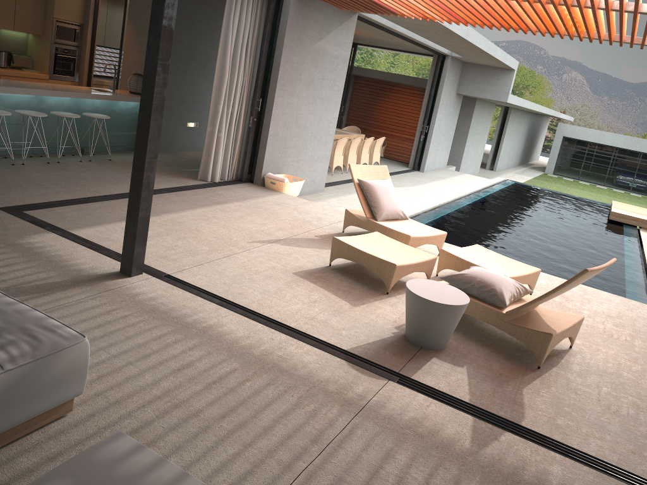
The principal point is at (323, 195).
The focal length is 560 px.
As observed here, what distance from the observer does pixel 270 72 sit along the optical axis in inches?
323

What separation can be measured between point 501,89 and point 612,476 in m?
14.2

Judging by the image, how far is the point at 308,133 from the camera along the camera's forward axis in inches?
368

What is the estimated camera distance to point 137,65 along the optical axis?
30.8 ft

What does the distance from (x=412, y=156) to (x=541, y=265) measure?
26.2 ft

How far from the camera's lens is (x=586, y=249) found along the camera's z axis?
9.92 meters

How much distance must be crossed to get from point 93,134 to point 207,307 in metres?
5.42

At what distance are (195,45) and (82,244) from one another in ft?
18.7

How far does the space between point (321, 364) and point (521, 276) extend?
8.90 feet

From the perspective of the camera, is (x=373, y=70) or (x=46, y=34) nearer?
(x=46, y=34)

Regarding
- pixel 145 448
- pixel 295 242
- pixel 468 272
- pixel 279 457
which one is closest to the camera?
pixel 145 448

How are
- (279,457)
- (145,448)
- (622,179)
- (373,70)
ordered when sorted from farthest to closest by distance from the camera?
(622,179) → (373,70) → (279,457) → (145,448)

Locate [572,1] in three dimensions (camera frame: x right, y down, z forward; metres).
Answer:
(2.28, -1.77, 5.10)

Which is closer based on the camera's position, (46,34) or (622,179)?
(46,34)

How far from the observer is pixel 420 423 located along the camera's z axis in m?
3.08

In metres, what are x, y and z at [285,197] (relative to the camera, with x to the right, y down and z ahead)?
(-0.55, 0.02, 8.02)

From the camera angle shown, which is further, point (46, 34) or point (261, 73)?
point (46, 34)

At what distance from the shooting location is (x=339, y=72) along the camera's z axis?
9771 mm

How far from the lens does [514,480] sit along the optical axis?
2749mm

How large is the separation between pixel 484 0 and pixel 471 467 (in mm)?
4336

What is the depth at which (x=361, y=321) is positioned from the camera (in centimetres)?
430

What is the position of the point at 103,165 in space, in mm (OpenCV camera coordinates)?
(-3054, -424, 7745)

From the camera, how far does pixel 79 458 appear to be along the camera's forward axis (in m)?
2.01
